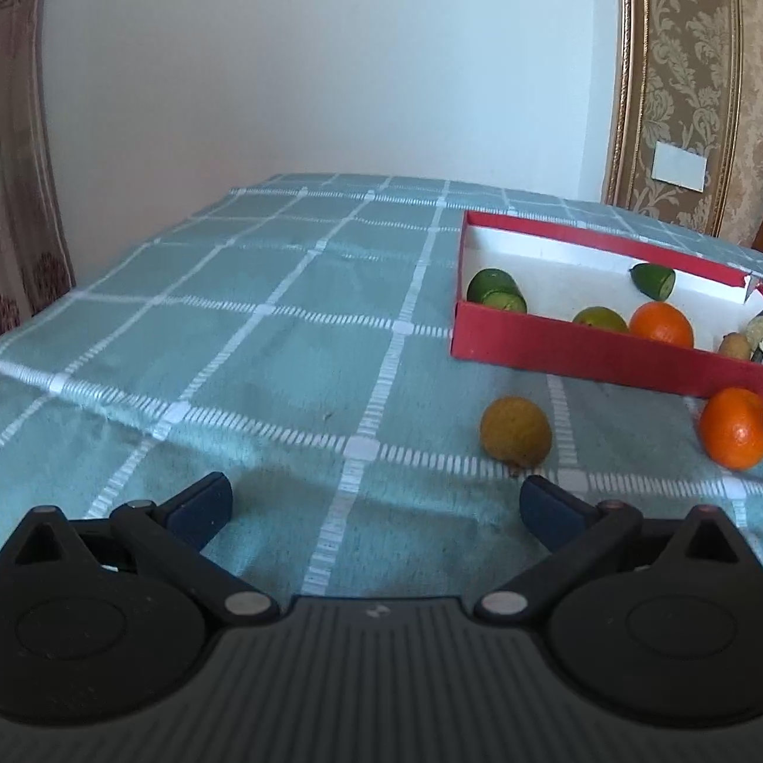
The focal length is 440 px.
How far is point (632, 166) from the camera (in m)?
0.72
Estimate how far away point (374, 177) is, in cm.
64.0
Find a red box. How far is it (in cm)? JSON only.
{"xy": [563, 263], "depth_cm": 34.5}
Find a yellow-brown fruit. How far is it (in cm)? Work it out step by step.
Pixel: (513, 425)
Endpoints: (505, 462), (528, 400)
Apparent size = √((528 − 505)² + (462 − 400)²) = 66 px
True size ≈ 2.6 cm
Depth = focal length × true size / apparent size = 440 × 2.6 / 66 = 17.3 cm
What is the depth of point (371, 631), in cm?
5.5
